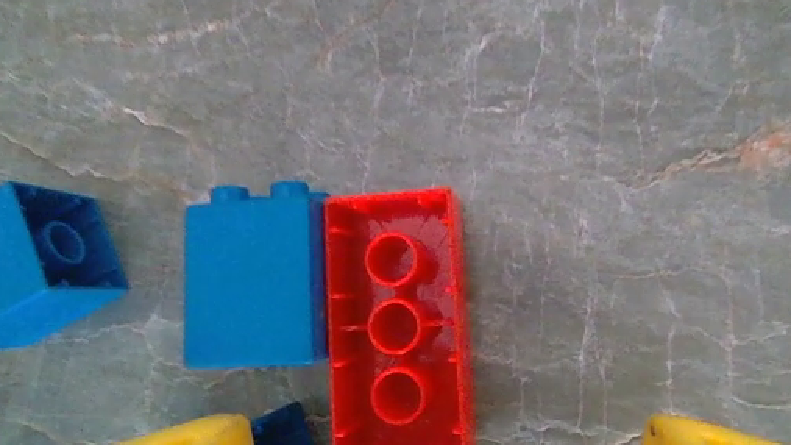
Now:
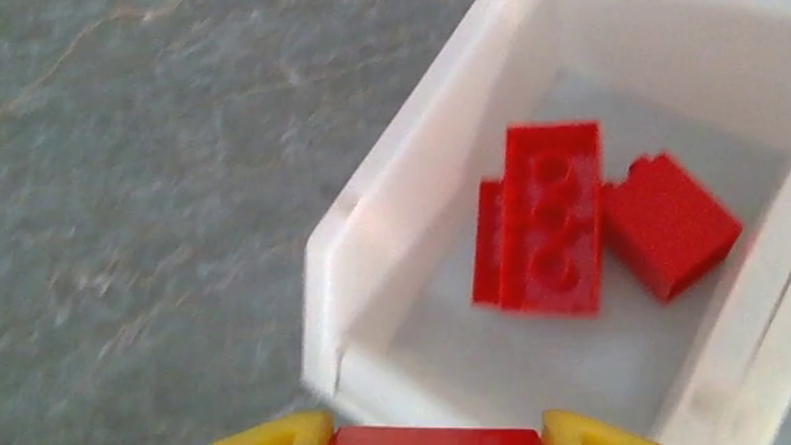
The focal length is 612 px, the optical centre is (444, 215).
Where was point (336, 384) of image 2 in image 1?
out of view
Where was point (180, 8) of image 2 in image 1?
out of view
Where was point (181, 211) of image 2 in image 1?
out of view
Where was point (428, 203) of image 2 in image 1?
out of view
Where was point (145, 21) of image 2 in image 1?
out of view
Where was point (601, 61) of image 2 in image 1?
out of view
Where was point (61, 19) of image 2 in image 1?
out of view
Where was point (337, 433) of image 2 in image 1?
on the gripper
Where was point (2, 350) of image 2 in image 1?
out of view
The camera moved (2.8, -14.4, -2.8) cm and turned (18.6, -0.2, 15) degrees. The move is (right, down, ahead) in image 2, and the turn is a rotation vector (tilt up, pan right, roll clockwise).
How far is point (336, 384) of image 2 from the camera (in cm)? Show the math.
In image 1: out of view, so can't triangulate
Depth ≈ 20.9 cm
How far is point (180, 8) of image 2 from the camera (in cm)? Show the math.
In image 1: out of view, so can't triangulate
Depth ≈ 35.7 cm
